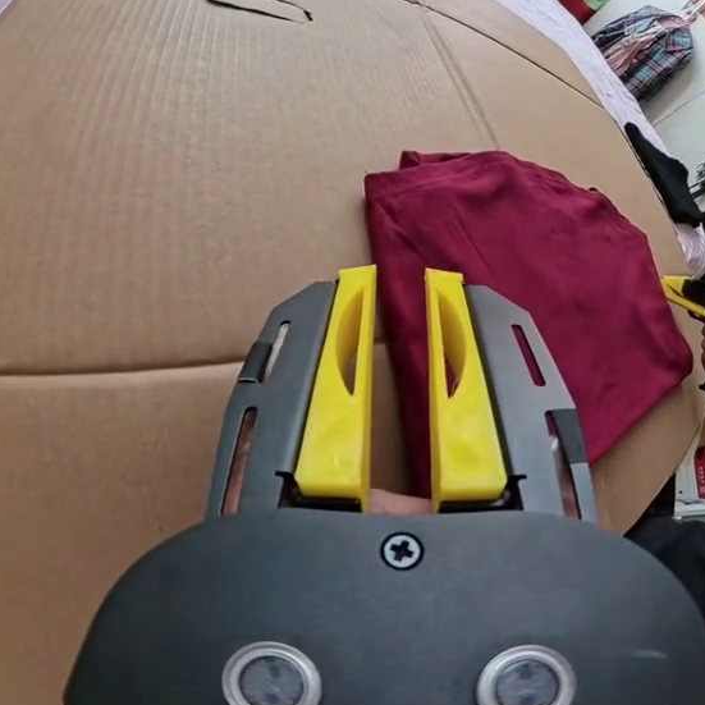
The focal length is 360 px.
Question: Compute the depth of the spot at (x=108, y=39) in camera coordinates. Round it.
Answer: Close to 26 centimeters.

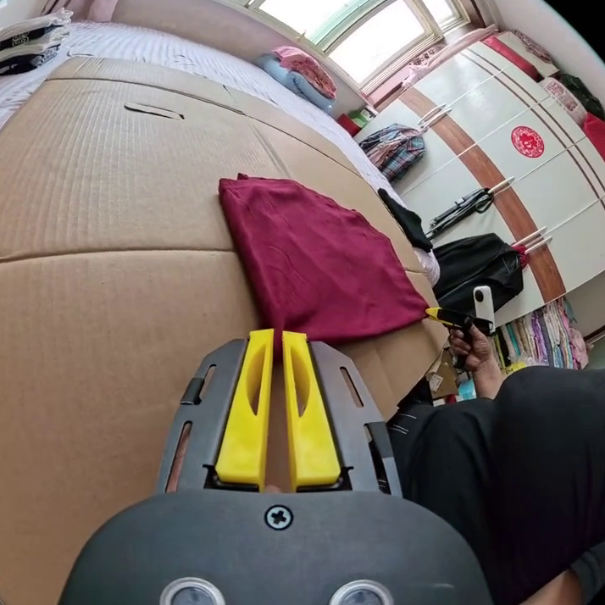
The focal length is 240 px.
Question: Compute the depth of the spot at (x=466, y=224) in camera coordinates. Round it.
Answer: Close to 294 centimeters.

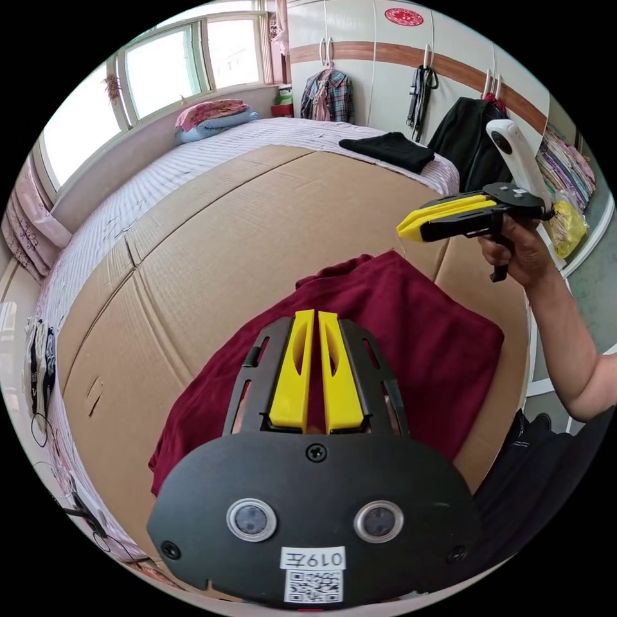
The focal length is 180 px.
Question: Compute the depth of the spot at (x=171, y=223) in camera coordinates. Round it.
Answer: Close to 53 centimeters.

